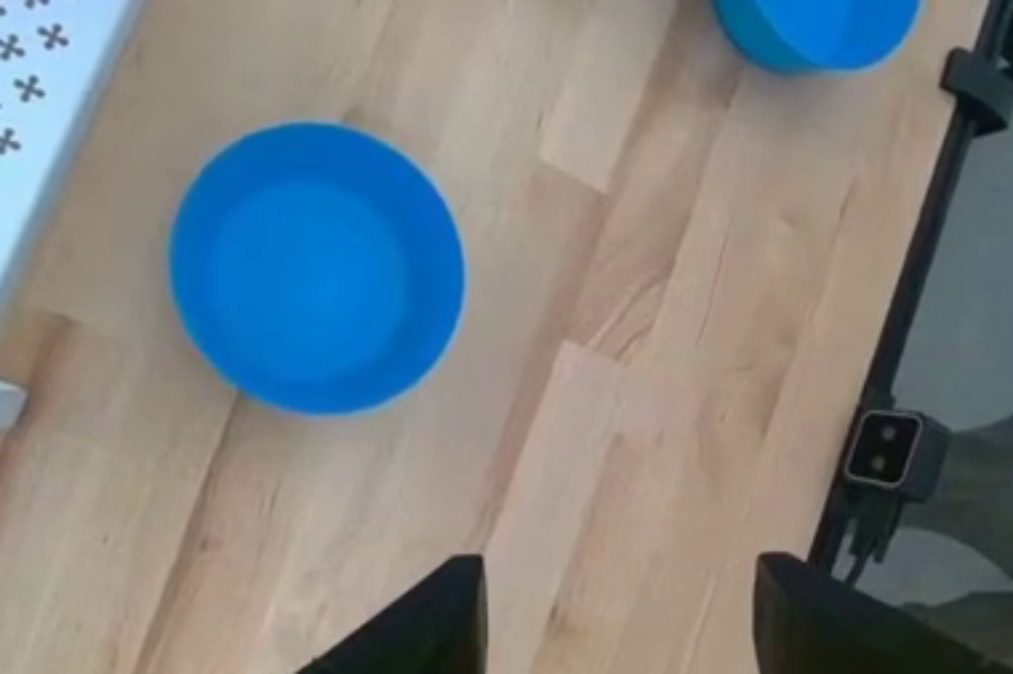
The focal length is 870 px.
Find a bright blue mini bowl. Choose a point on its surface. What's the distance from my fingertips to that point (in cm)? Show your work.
Where the fingertips would meet: pixel (628, 601), depth ≈ 11.0 cm
Bright blue mini bowl: pixel (318, 254), depth ≈ 39.5 cm
Ahead = object depth - fingertip depth = 39.5 - 11.0 = 28.5 cm
Right of the fingertips ≈ -11.5 cm
Down from the fingertips ≈ -10.9 cm
Distance = √(ahead² + right² + down²) = √(28.5² + (-11.5)² + (-10.9)²) = 32.6 cm
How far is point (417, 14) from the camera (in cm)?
40.9
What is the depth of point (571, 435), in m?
0.455
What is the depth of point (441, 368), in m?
0.425
